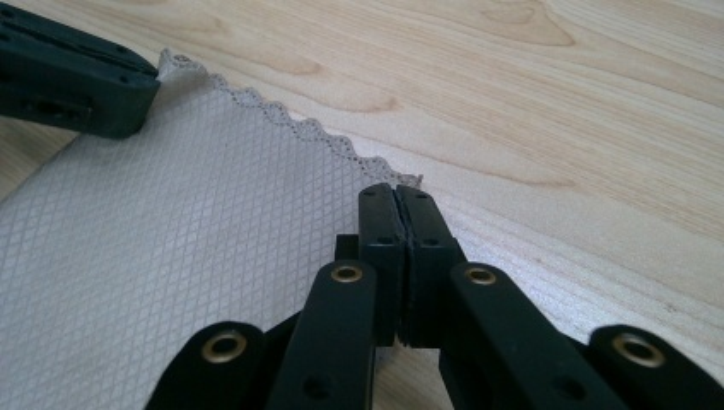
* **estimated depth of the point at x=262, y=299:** 90 millimeters
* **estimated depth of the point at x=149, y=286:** 92 millimeters
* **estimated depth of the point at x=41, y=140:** 133 millimeters
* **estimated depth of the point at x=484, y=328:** 58 millimeters
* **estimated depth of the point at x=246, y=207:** 100 millimeters
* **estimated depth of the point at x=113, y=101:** 113 millimeters
